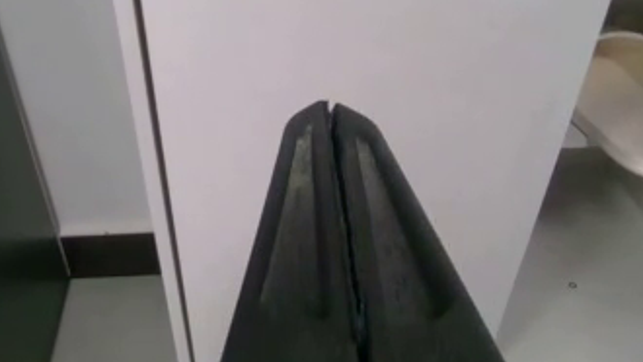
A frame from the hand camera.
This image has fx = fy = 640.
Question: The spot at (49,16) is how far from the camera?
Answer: approximately 0.584 metres

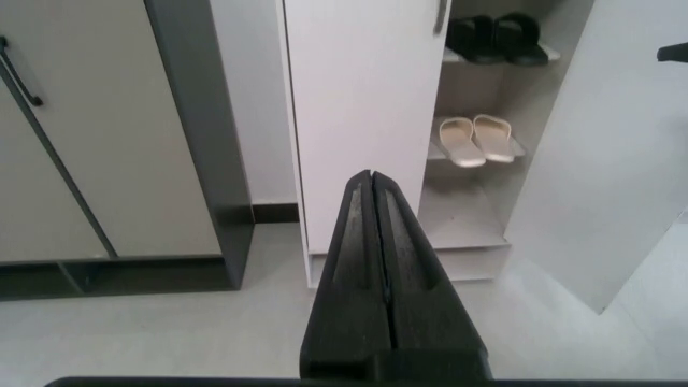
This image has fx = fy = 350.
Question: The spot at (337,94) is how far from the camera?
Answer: approximately 0.590 metres

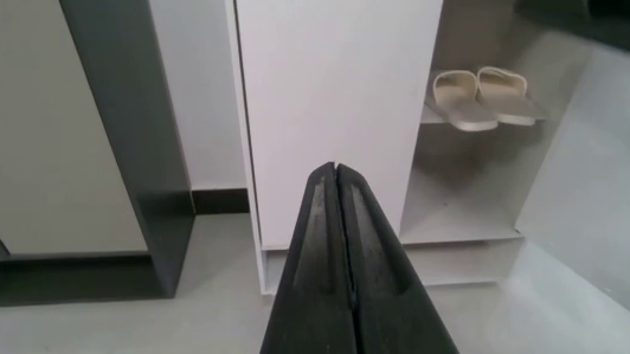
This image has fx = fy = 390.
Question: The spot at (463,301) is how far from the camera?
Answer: approximately 0.762 metres

